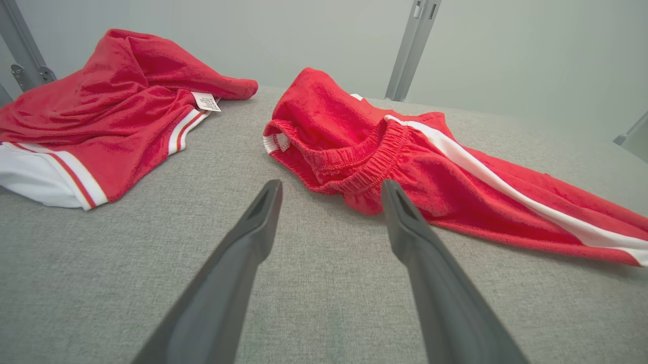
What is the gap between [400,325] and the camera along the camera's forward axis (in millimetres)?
164

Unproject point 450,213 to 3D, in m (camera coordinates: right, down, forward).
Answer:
(0.110, 0.034, 0.214)

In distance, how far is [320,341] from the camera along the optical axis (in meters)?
0.152

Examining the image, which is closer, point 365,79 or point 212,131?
point 212,131

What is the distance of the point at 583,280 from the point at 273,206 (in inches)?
11.13

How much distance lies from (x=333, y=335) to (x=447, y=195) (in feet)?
0.454

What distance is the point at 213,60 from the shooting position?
0.670m

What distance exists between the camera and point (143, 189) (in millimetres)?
211

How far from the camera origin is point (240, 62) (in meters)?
0.677

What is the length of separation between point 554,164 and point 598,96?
0.833 meters

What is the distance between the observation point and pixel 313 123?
23.1 cm

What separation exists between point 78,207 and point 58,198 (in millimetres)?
14

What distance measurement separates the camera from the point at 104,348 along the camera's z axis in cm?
13.4

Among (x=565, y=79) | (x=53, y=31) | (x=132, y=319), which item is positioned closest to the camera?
(x=132, y=319)

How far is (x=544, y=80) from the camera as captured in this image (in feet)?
2.520

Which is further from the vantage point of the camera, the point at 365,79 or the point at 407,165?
the point at 365,79

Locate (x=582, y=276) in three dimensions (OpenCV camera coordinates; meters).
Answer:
(0.229, 0.091, 0.207)
